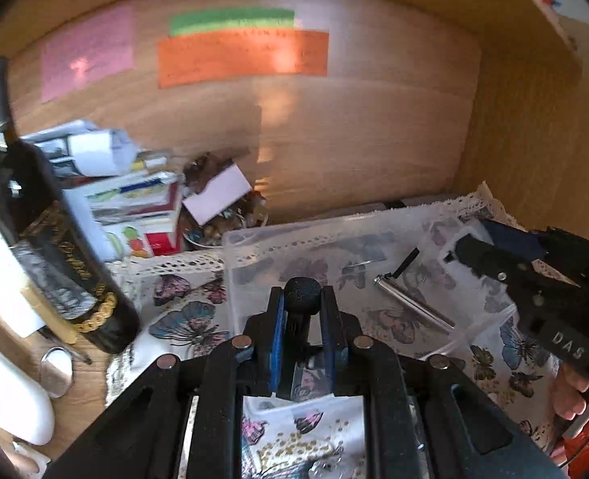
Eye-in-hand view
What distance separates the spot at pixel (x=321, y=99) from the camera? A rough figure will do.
11in
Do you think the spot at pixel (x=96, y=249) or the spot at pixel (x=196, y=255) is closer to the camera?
the spot at pixel (x=96, y=249)
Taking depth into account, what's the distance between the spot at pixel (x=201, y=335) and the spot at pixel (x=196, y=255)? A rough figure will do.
3in
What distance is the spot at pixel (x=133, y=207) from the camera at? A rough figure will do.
7in
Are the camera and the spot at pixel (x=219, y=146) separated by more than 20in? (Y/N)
N
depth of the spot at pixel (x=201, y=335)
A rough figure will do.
8in
